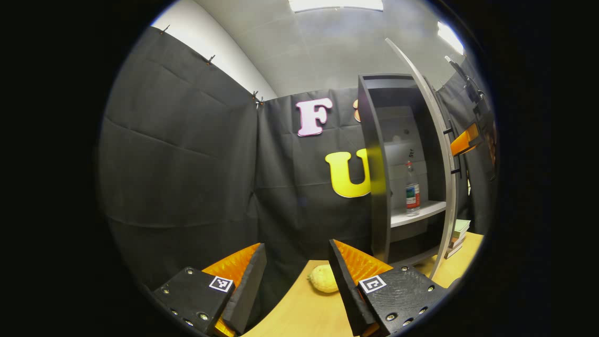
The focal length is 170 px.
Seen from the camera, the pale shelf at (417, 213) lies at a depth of 49cm.
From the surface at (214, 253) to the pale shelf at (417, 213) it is 107cm.
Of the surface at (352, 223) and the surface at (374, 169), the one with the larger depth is the surface at (352, 223).
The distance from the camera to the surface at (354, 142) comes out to 105cm.
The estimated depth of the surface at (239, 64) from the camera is 186cm.
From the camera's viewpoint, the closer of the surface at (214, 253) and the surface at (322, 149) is the surface at (214, 253).
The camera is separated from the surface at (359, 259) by 11cm.
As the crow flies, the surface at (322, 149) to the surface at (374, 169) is 47cm.
